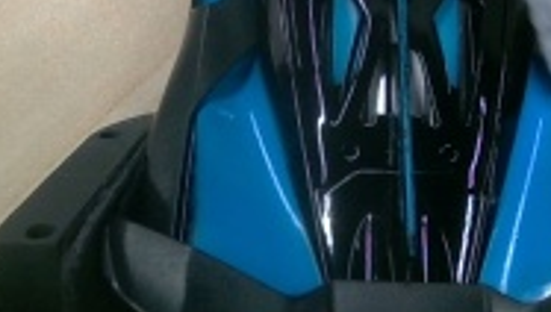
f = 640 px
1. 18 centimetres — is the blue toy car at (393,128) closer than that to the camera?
yes
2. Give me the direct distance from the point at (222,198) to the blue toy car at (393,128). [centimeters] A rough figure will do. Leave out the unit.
2
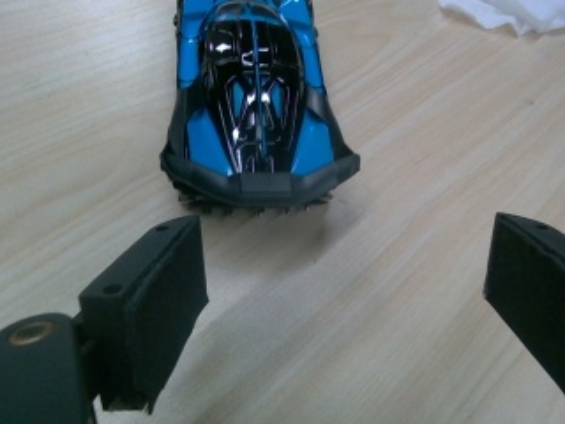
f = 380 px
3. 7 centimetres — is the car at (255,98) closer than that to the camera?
no
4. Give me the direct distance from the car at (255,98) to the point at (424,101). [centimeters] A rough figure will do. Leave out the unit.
11
